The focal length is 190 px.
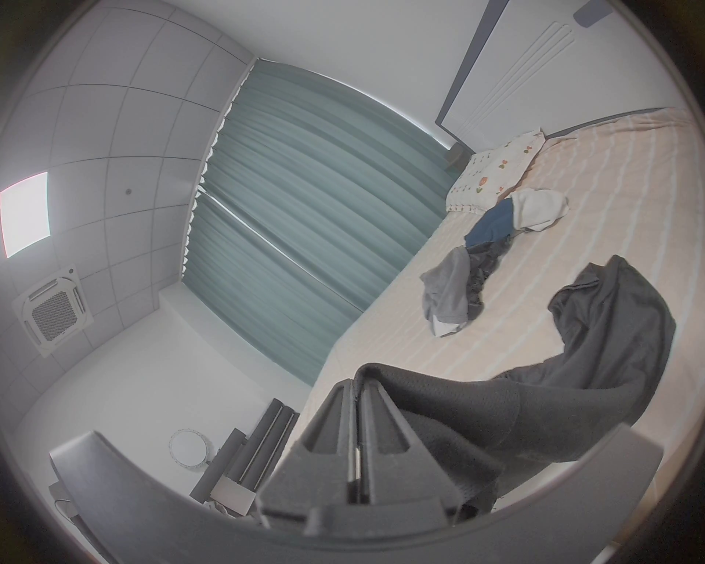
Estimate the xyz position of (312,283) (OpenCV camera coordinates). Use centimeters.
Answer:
(-41.4, 1.1, 199.0)

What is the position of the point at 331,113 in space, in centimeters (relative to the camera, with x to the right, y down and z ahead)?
(-18.1, -149.6, 133.5)

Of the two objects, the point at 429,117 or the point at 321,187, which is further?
the point at 321,187

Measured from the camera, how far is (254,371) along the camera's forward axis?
7.788ft

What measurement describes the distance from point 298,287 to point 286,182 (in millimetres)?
1088

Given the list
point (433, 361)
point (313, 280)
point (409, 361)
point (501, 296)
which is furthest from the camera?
point (313, 280)

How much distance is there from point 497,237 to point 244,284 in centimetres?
250.0

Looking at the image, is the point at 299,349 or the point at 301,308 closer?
the point at 301,308

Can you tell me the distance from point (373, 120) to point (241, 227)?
173.6 centimetres

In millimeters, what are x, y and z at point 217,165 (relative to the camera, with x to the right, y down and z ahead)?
(-1557, -1350, 1703)

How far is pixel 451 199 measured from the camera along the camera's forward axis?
1038 millimetres

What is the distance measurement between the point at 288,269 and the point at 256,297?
66.3 centimetres

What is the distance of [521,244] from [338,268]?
1584 millimetres

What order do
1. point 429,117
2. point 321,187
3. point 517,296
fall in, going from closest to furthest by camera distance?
point 517,296, point 429,117, point 321,187

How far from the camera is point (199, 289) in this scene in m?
2.489

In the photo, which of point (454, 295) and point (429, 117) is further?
point (429, 117)

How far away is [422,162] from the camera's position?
137.4cm

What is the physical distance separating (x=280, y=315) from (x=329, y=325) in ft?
2.125

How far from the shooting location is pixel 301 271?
196.8 centimetres

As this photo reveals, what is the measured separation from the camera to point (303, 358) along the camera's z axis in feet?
8.082

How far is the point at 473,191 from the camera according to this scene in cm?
69.4

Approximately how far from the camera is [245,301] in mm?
2316

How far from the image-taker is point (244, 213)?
185.8 centimetres
